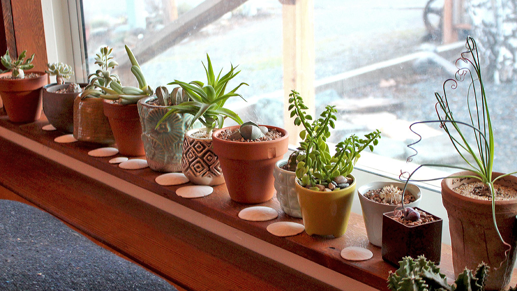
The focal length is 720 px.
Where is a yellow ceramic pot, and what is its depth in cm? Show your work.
Position in the image: (325, 209)
Edge pixels: (301, 211), (351, 207)
Size in the image = √((351 − 301)² + (211 − 207)²) = 50 px
True size ≈ 6.8 cm
Depth = focal length × true size ÷ size in the image = 720 × 6.8 ÷ 50 = 97.9 cm
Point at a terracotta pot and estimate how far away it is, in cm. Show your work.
Position in the image: (249, 165)
Edge pixels: (238, 125), (252, 203)
Size in the image = √((252 − 238)² + (203 − 125)²) = 79 px
True size ≈ 11.8 cm
Depth = focal length × true size ÷ size in the image = 720 × 11.8 ÷ 79 = 107.5 cm
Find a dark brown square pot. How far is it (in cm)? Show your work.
Position in the image: (410, 240)
Edge pixels: (382, 238), (441, 241)
Size in the image = √((441 − 382)² + (241 − 238)²) = 59 px
True size ≈ 7.4 cm
Depth = focal length × true size ÷ size in the image = 720 × 7.4 ÷ 59 = 90.3 cm
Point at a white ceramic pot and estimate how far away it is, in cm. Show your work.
Position in the image: (381, 208)
Edge pixels: (365, 226), (403, 183)
Size in the image = √((403 − 365)² + (226 − 183)²) = 57 px
True size ≈ 7.7 cm
Depth = focal length × true size ÷ size in the image = 720 × 7.7 ÷ 57 = 97.3 cm
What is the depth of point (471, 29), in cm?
99.6
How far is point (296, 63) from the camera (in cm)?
123.6
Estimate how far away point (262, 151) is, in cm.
105.1
